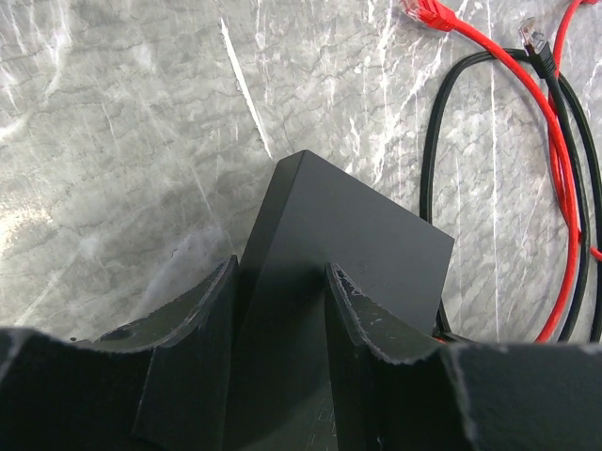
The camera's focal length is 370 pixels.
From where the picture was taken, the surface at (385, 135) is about 8 inches away.
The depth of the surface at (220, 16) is 6 inches.
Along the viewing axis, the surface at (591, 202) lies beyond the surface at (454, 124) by 4 inches.
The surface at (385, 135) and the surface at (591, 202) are 10 inches apart.
